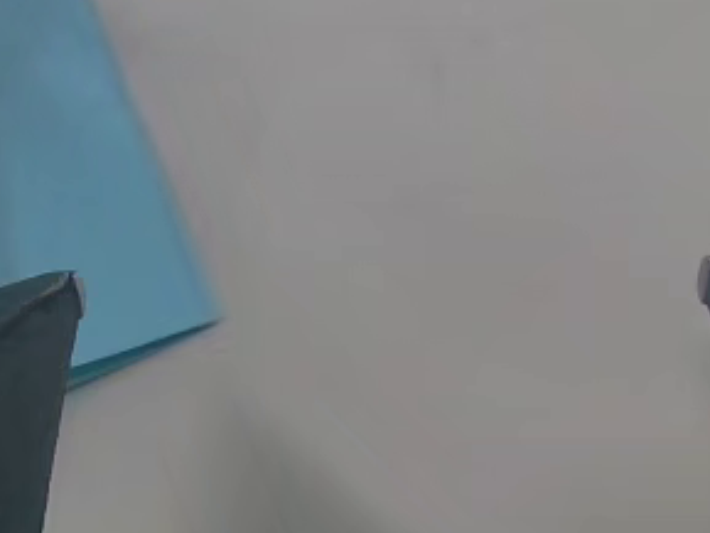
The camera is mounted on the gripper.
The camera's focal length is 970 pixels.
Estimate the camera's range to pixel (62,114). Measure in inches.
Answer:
8 inches
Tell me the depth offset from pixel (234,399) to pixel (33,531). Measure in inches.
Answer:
-3 inches
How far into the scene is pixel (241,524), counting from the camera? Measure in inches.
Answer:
6 inches
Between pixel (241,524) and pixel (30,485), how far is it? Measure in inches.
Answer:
3 inches
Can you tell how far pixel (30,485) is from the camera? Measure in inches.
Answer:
3 inches
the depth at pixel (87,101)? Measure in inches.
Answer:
8 inches
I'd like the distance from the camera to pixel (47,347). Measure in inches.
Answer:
4 inches
